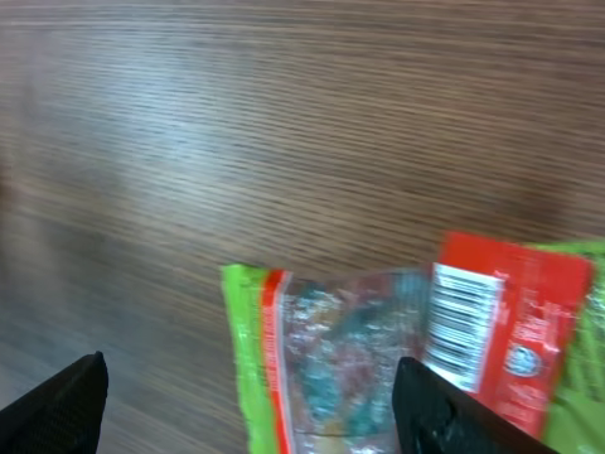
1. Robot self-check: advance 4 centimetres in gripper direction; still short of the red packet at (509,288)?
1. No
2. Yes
1
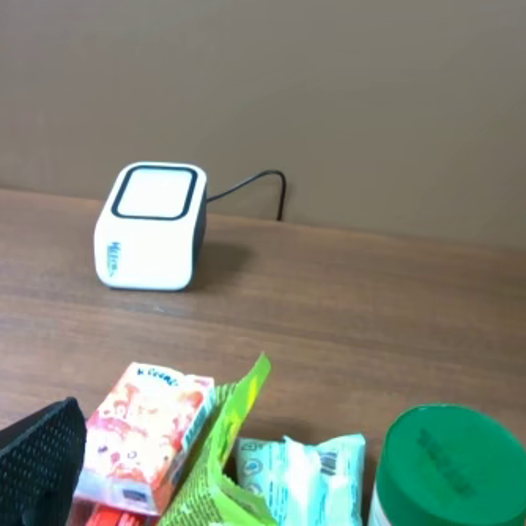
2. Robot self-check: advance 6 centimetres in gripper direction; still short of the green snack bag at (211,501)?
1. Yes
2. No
1
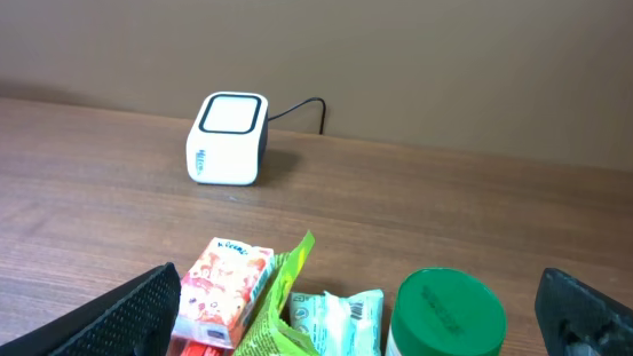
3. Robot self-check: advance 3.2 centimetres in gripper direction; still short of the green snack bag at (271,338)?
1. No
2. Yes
2
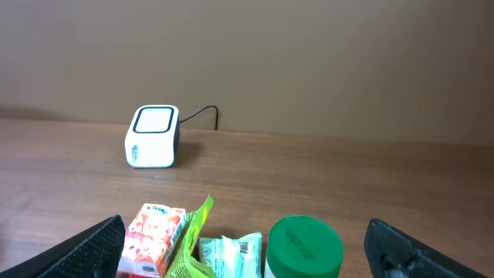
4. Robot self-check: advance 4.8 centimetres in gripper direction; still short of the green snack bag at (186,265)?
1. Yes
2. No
1
